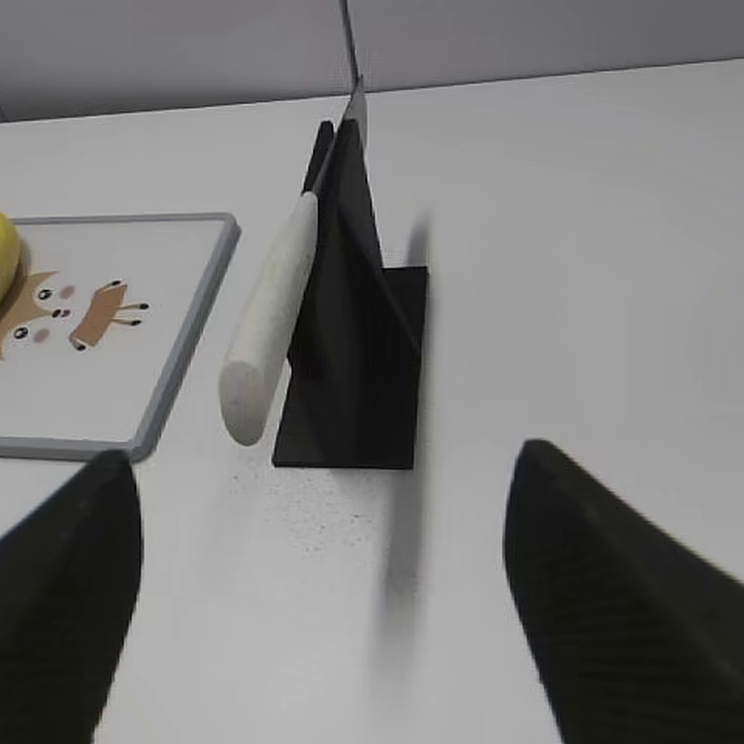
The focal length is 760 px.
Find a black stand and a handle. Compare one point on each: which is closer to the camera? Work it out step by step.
Black stand: at (352, 402), depth ≈ 40.1 cm
Handle: at (256, 357), depth ≈ 27.0 cm
Comparison: 27.0 < 40.1
Closer: handle
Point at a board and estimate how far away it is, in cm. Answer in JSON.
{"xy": [70, 375], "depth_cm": 49.5}
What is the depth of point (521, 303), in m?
0.474
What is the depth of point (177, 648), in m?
0.362
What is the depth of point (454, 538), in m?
0.375
